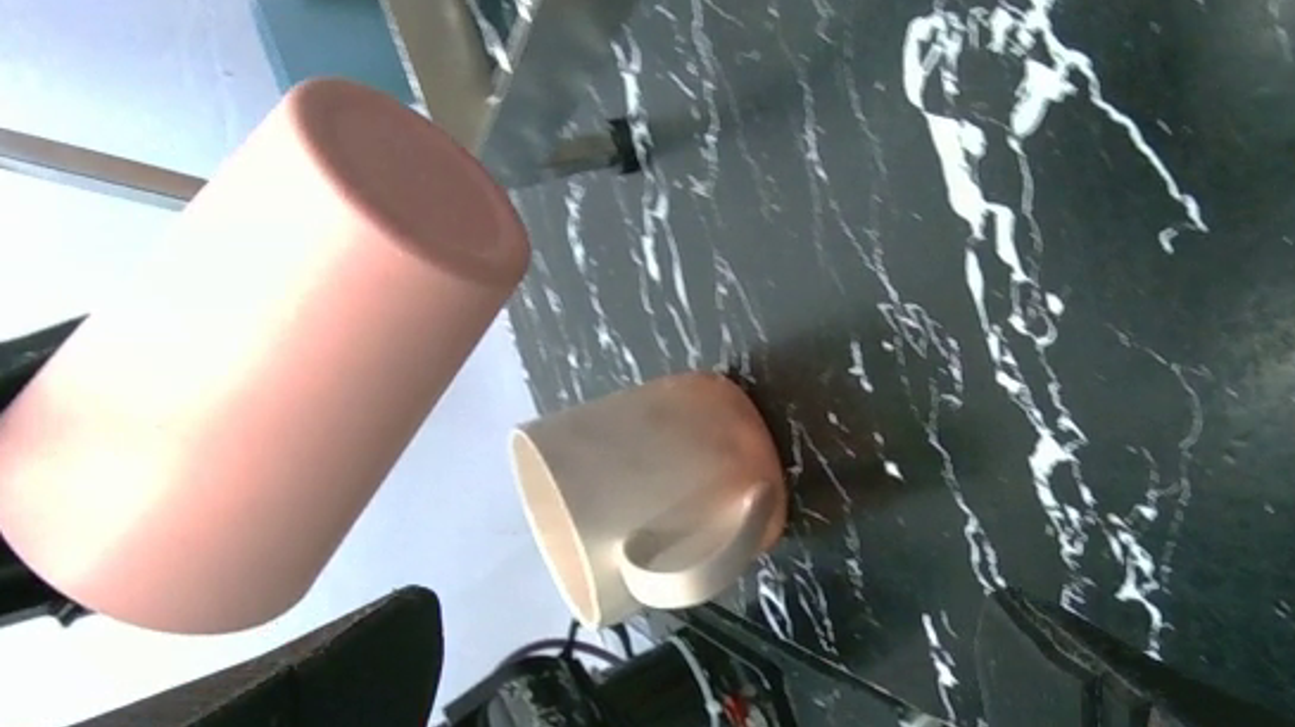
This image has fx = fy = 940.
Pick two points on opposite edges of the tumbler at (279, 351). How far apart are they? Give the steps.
Physical size: about 14.3 cm
Endpoints: (72, 600), (453, 144)
Size in pixels = sqrt((453 - 72)^2 + (600 - 144)^2) = 594 px
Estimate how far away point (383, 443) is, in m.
0.223
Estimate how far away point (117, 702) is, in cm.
68.0
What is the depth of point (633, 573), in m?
0.320
